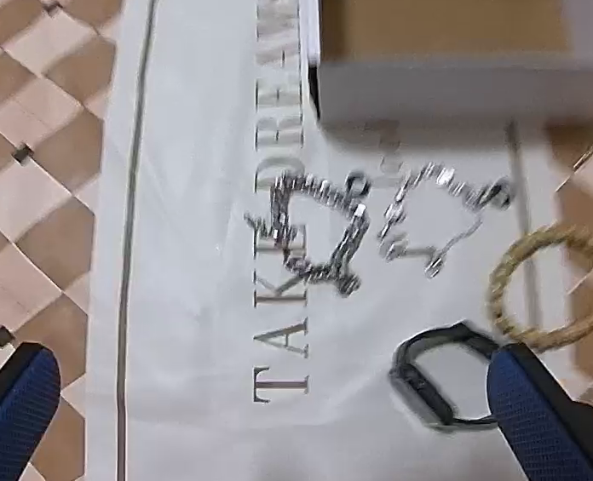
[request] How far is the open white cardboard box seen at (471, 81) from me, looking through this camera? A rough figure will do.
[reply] ~249 mm
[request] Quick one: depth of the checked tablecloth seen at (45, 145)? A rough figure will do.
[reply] ~311 mm
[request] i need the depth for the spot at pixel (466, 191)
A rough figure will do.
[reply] ~286 mm
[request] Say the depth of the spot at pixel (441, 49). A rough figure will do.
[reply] ~304 mm
